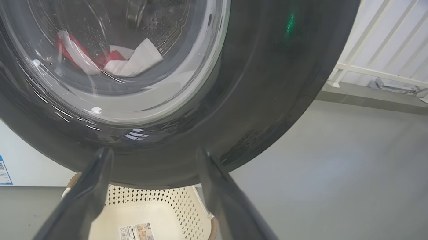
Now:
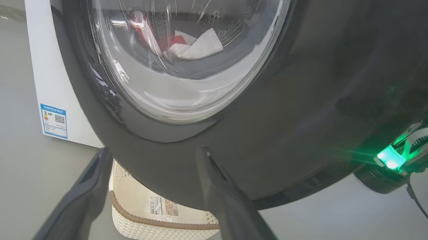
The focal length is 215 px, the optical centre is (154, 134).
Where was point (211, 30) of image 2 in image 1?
[147, 40]
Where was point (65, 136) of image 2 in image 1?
[10, 182]
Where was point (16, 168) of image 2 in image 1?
out of view
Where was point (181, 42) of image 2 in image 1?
[117, 58]
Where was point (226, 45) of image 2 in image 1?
[165, 54]
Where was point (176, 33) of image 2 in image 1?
[111, 48]
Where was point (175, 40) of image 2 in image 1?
[110, 56]
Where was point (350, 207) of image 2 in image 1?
[318, 185]
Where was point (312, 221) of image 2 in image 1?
[287, 210]
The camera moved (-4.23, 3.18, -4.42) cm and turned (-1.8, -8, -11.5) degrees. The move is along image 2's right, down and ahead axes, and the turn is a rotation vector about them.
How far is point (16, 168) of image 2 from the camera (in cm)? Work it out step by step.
In image 1: out of view, so can't triangulate
Estimated depth: about 56.5 cm
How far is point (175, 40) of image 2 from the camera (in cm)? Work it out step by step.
In image 1: (110, 56)
Lens distortion: small
Corrected for the turn = (110, 56) rotated by (1.8, 8, 11.5) degrees = (157, 45)
Disparity in x = 157 - 175 = -18 px
Pixels from centre = 157 - 154 = 3 px
Depth = (focal length * move right - pixels from centre * move ahead) / disparity = (215 * (-4.23) - 3 * (-4.42)) / (-18) = (-909.45 - (-13.26)) / (-18) = -896.19 / (-18) = 49.8 cm
